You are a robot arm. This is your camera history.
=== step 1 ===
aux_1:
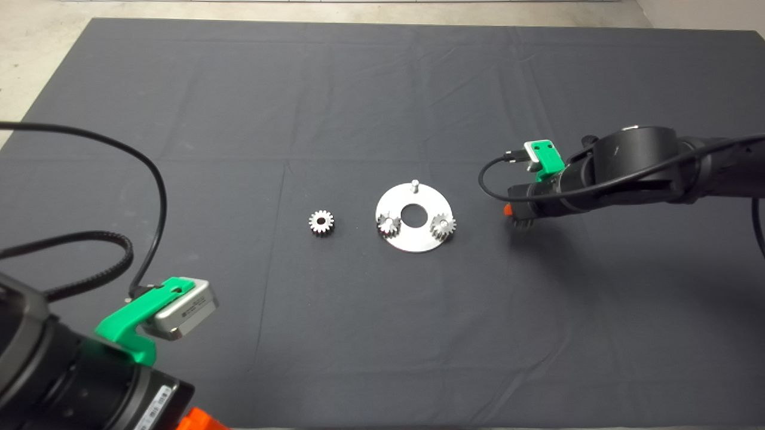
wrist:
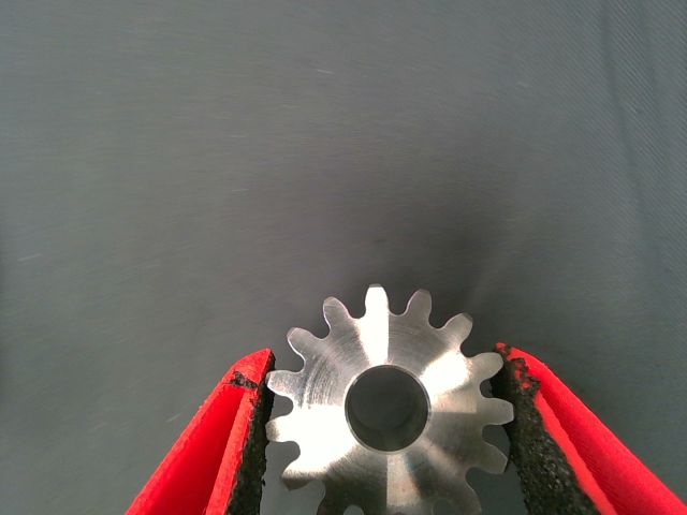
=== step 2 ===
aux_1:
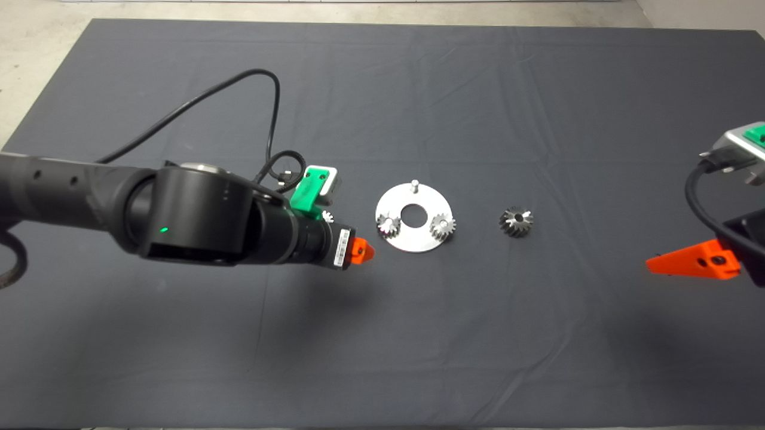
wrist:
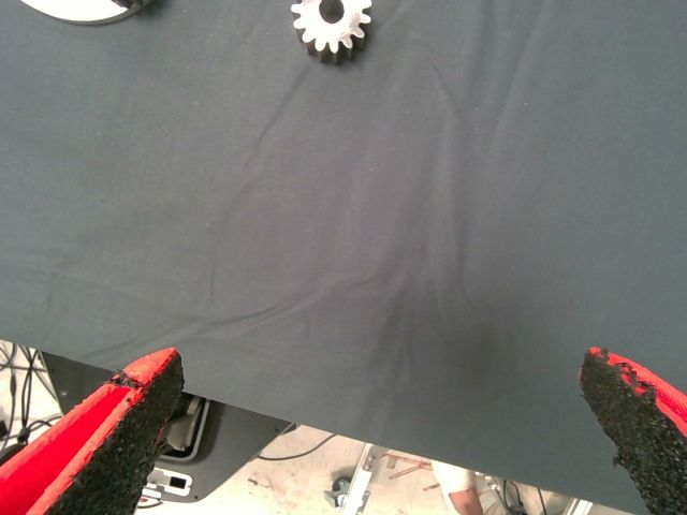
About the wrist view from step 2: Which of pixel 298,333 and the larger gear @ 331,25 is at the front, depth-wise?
The larger gear @ 331,25.
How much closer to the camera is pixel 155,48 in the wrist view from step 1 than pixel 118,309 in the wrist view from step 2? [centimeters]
20.7 cm.
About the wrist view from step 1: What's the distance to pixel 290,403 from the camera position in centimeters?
9.4 cm.
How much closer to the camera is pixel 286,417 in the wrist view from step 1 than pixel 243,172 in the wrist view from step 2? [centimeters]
23.4 cm.
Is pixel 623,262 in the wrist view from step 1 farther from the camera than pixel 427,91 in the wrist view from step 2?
Nope.
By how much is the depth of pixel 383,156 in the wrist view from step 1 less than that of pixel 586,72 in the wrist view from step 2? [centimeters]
16.7 cm.
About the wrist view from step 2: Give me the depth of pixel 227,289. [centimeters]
32.9 cm.
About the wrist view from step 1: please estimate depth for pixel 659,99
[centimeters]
13.9 cm.
